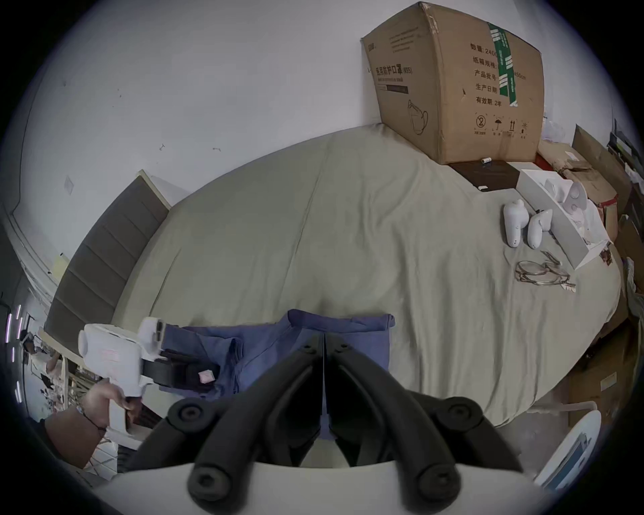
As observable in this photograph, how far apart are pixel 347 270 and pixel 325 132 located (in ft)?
2.947

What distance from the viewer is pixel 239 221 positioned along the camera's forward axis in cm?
53.6

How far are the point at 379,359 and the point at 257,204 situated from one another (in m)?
0.539

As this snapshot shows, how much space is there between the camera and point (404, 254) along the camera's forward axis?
30.7cm

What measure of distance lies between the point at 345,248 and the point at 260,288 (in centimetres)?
17.9

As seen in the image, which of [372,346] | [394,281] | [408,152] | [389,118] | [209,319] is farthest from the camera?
[389,118]

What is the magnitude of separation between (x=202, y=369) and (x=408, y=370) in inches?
11.58

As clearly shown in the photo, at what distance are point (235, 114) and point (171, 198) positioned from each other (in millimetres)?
769

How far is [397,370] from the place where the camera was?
0.668ft

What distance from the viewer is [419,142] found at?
0.529 meters

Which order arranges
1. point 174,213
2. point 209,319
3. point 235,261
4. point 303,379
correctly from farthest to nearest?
point 174,213, point 235,261, point 209,319, point 303,379

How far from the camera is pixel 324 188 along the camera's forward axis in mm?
506

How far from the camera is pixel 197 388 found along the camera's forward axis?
19.7 cm

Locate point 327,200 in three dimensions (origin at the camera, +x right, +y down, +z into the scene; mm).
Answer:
(14, -143, 462)

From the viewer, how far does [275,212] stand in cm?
50.1

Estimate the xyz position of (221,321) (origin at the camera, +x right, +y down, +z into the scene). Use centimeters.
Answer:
(-19.5, 12.4, 32.5)

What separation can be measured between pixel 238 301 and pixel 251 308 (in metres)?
0.041

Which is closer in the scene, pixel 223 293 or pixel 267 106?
pixel 223 293

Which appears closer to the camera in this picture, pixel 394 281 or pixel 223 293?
pixel 394 281

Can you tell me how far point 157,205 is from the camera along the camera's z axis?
3.165 feet

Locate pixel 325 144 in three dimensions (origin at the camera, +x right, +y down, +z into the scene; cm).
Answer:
(1.8, -51.1, 76.4)

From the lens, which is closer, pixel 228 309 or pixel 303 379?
pixel 303 379

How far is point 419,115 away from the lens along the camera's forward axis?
1.477ft
